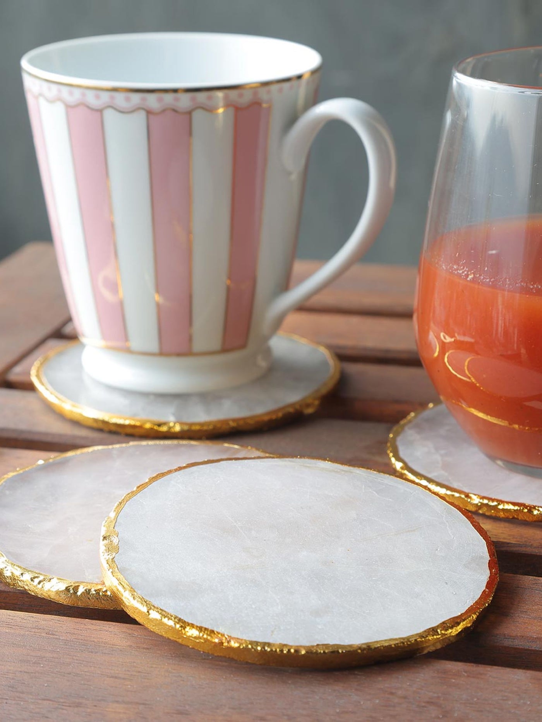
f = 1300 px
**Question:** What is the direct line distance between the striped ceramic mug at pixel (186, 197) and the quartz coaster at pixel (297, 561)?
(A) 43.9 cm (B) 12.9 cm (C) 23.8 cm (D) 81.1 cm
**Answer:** B

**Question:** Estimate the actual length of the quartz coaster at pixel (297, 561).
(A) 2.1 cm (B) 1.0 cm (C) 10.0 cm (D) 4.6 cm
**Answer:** C

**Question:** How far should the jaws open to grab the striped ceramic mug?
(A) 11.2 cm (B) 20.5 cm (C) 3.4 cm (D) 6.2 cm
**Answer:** A

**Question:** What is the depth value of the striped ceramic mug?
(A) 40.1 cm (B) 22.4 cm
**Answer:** A

